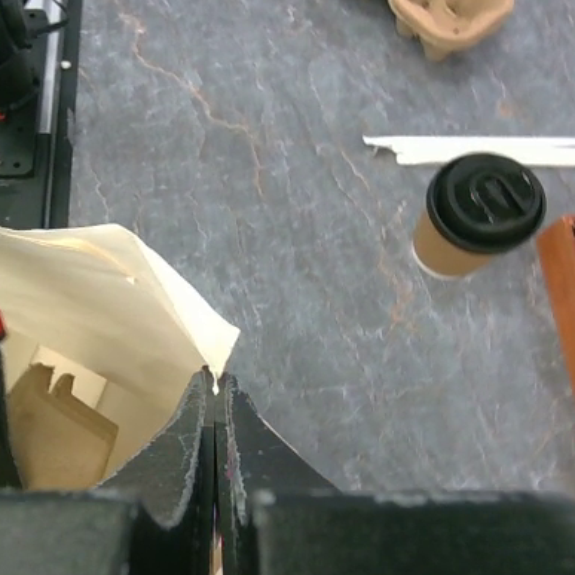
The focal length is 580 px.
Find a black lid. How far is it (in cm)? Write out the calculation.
Position in the image: (486, 207)
Edge pixels: (427, 204), (546, 204)
Apparent span = 546 - 427 = 119 px
True span ~ 8.8 cm
Depth = focal length * true span / apparent span = 580 * 8.8 / 119 = 42.9 cm
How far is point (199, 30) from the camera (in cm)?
61.6
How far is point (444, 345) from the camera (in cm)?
51.5
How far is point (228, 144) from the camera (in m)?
0.57
